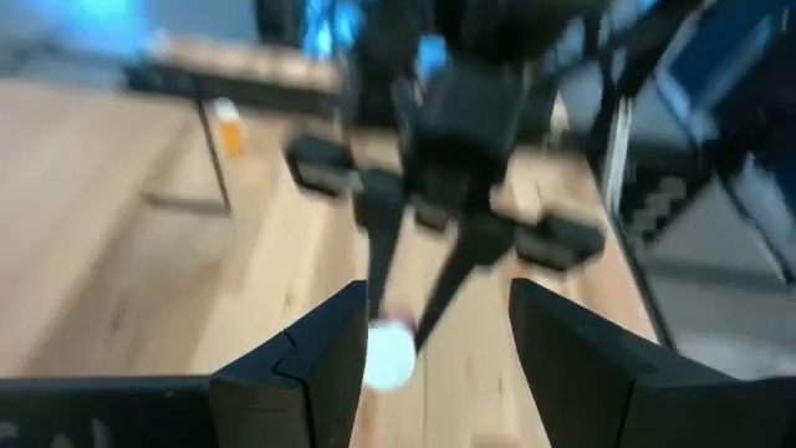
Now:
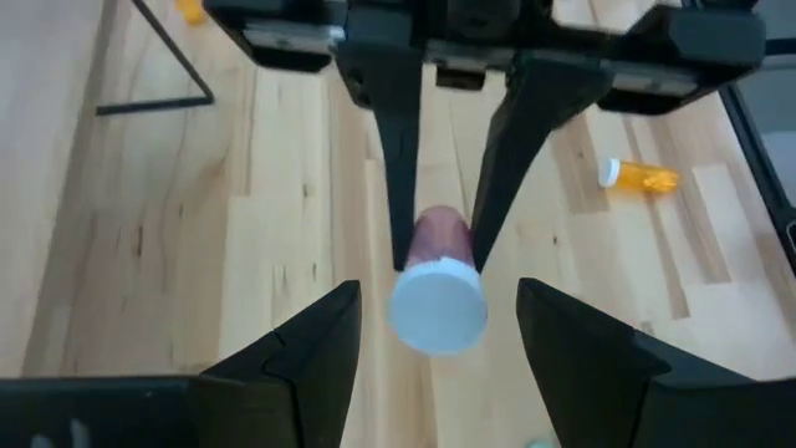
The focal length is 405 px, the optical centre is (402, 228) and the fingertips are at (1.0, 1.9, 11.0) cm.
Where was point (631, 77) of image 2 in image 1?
[535, 243]
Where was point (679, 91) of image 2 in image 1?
[566, 258]
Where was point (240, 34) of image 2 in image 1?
[295, 167]
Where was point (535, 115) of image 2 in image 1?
[475, 251]
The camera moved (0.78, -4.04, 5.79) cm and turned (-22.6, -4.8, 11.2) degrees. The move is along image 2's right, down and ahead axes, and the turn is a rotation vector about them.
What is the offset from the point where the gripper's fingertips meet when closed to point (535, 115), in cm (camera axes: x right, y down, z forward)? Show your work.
In image 1: (475, 251)
Lens distortion: small
Without the rotation = (475, 251) rotated by (22.6, 4.8, -11.2) degrees = (504, 65)
Disparity in y = 65 − 115 = -50 px
Pixels from centre = 65 − 228 = -163 px
Depth = (focal length × move down − pixels from centre × move ahead) / disparity = (405 × (-4.04) − (-163) × 5.79) / (-50) = (-1636.2 − (-943.77)) / (-50) = -692.43 / (-50) = 13.8 cm
Right of the camera = (x − centre x) × depth / focal length = (535 − 402) × 13.8 / 405 = 4.5 cm
Down from the camera = (y − centre y) × depth / focal length = (115 − 228) × 13.8 / 405 = -3.9 cm
From the fingertips = (right, down, depth) − fingertips = (4.5, -3.9, 13.8) − (1.0, 1.9, 11.0) = (3.5, -5.8, 2.8) cm
Would closing now pinch that exact spot? no
